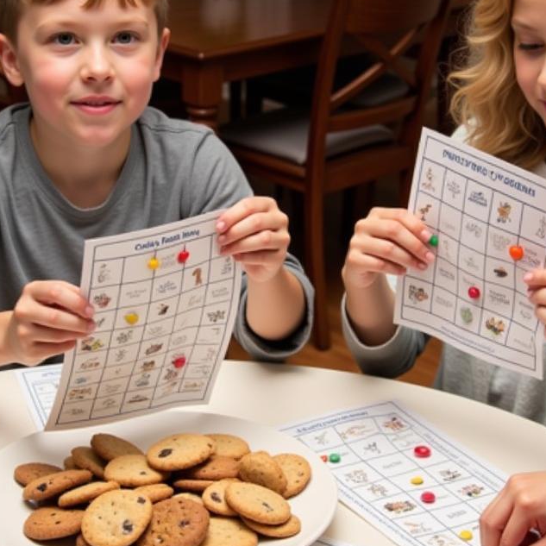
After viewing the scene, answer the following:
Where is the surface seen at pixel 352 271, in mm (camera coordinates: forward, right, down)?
(1404, 97, -2)

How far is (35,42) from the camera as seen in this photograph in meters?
1.50

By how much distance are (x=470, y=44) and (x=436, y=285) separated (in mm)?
463

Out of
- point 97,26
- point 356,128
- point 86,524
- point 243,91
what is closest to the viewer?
point 86,524

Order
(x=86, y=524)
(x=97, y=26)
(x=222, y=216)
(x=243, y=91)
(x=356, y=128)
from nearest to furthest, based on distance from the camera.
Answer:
(x=86, y=524) < (x=222, y=216) < (x=97, y=26) < (x=356, y=128) < (x=243, y=91)

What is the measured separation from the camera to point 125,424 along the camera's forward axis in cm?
125

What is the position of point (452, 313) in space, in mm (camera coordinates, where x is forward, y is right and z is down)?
(1318, 204, 46)

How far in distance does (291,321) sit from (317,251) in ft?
5.41

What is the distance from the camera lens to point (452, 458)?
1261 millimetres

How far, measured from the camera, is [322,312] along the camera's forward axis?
3.06 m

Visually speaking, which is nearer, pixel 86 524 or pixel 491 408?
pixel 86 524

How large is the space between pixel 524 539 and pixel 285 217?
46 centimetres

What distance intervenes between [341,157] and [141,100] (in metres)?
1.71

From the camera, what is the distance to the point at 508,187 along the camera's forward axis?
121cm

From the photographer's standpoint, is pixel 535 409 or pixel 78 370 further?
pixel 535 409

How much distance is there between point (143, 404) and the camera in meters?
1.25

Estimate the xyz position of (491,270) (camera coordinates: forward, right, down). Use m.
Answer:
(1.26, 0.24, 0.00)

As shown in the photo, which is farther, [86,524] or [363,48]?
[363,48]

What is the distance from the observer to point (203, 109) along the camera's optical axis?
2.91 metres

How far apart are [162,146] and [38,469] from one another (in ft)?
2.26

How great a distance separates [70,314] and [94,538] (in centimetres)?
25

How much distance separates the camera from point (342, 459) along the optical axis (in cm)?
125

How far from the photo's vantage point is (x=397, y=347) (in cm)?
147
